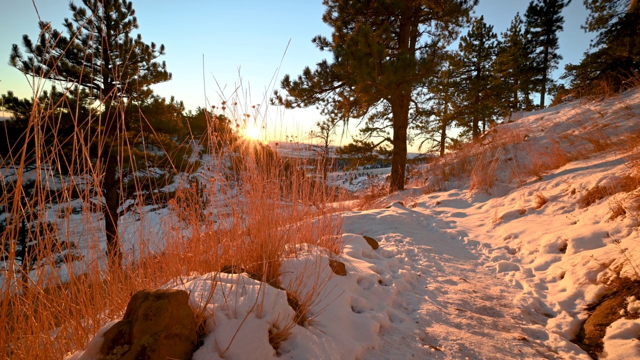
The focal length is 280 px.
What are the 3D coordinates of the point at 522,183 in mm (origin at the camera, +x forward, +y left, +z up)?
(4770, -3423, -55)

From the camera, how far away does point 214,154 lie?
6.14 feet

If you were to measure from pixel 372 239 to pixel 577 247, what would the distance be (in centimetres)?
188

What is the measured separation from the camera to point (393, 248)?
11.0 feet

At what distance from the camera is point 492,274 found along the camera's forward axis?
9.16 feet

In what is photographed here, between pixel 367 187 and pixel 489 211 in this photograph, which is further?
pixel 367 187

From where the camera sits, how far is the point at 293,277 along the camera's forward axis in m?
1.89

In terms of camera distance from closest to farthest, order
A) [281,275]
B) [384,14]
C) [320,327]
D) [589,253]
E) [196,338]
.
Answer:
[196,338] → [320,327] → [281,275] → [589,253] → [384,14]

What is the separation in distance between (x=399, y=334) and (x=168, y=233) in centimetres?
162

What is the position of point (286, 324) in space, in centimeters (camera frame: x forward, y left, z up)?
(141, 17, -72)

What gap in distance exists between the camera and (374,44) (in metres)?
5.48

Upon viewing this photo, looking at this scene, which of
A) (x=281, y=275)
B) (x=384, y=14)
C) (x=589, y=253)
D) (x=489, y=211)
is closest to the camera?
(x=281, y=275)

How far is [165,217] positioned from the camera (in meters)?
2.21

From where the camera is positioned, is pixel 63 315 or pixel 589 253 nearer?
pixel 63 315

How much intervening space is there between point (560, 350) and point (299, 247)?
1804 millimetres

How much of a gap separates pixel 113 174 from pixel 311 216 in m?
7.90

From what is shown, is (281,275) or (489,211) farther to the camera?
(489,211)

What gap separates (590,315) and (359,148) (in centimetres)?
679

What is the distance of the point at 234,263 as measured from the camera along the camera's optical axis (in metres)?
1.79

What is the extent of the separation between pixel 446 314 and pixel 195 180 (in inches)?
86.2

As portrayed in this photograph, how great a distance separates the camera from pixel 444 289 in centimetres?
244

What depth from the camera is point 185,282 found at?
1478 mm

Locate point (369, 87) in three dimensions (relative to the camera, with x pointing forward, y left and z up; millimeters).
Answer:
(5992, -1047, 1972)
